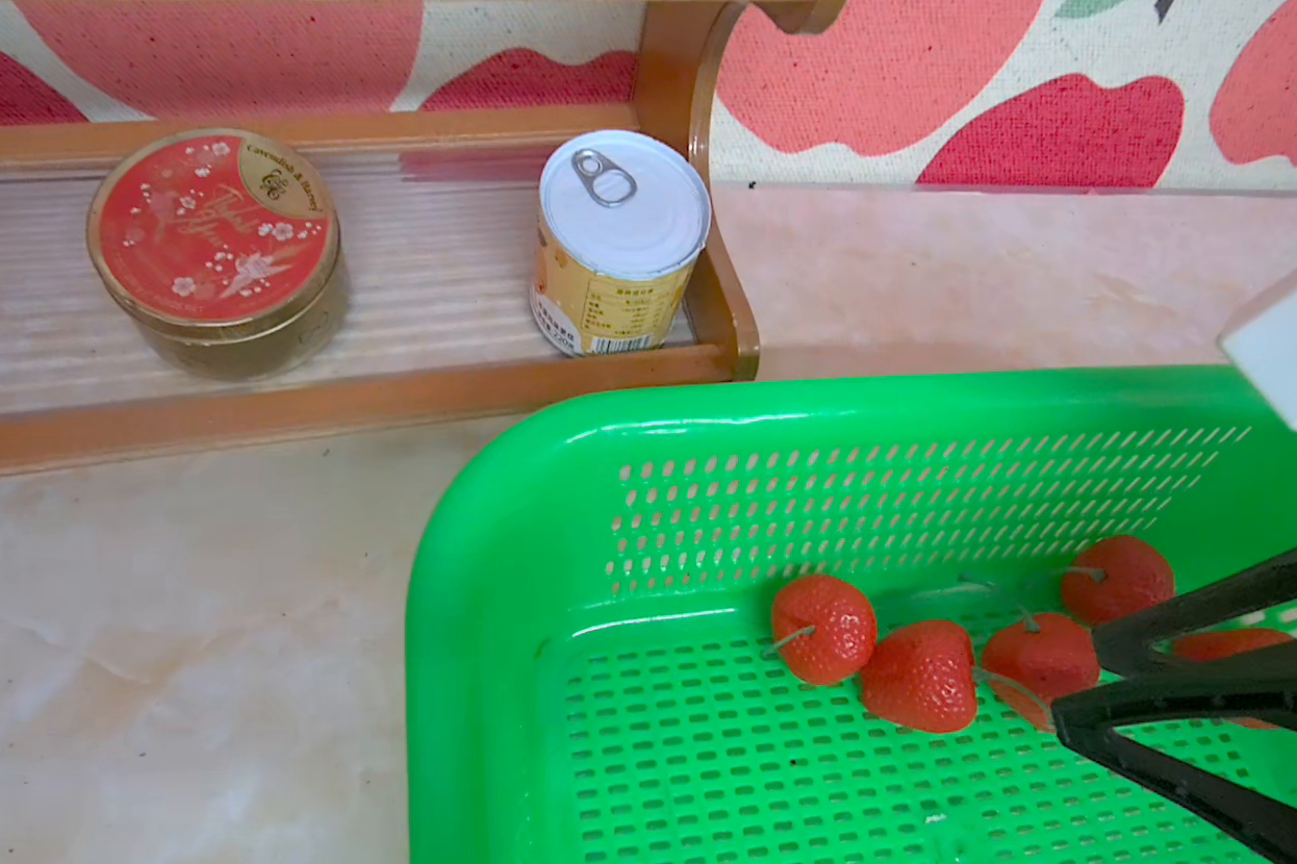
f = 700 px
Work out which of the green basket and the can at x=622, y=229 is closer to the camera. The green basket.
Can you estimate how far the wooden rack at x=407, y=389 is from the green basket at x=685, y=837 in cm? About 19.9 cm.
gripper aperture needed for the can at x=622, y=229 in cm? About 6.8 cm.
